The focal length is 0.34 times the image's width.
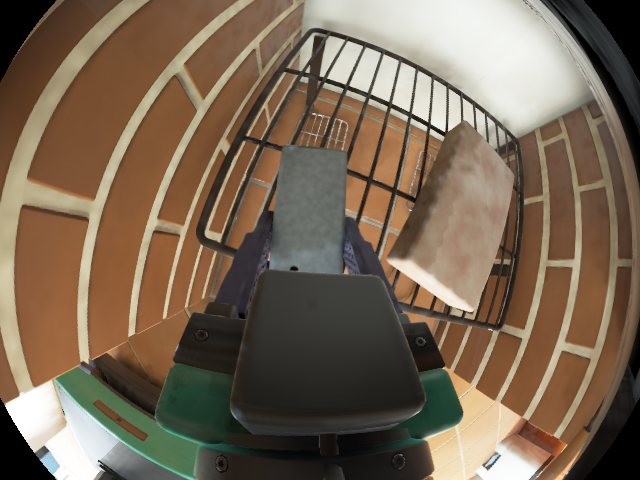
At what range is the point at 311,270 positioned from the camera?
0.140 m

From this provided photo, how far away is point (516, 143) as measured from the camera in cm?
27.0

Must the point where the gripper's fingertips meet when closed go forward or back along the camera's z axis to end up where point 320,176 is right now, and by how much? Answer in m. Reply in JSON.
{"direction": "back", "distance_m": 0.021}

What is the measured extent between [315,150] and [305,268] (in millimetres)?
85

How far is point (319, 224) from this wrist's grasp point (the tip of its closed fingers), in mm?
26

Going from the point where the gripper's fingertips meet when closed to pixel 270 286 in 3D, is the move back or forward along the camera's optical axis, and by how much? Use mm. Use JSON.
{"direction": "back", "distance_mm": 123}

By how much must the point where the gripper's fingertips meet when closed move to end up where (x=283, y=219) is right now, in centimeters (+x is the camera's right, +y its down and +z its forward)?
(-1.5, 0.0, -2.7)

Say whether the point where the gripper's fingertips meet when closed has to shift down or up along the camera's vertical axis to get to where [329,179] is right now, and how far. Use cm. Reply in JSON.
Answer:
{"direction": "up", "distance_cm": 3.0}

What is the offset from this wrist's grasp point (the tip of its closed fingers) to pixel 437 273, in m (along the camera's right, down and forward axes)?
(0.115, 0.043, 0.003)

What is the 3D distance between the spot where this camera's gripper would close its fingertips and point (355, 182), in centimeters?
28.7

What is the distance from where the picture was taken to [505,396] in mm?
181

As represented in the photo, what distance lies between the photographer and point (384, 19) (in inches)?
8.14

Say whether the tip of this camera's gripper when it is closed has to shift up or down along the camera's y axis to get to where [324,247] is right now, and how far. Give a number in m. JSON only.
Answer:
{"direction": "down", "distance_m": 0.018}

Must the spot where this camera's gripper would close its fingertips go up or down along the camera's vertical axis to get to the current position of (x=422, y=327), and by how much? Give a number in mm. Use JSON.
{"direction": "down", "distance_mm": 43}

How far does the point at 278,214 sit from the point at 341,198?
45 mm

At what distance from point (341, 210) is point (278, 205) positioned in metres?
0.043

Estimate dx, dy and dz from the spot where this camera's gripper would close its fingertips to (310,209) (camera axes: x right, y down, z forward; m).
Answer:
(0.003, -0.007, -0.024)

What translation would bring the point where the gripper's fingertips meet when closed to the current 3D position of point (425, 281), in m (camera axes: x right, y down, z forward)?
(0.109, 0.052, 0.016)

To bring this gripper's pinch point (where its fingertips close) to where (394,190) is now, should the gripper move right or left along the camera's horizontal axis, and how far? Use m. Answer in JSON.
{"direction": "right", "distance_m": 0.090}

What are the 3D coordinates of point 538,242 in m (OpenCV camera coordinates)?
(0.372, 0.004, 0.230)
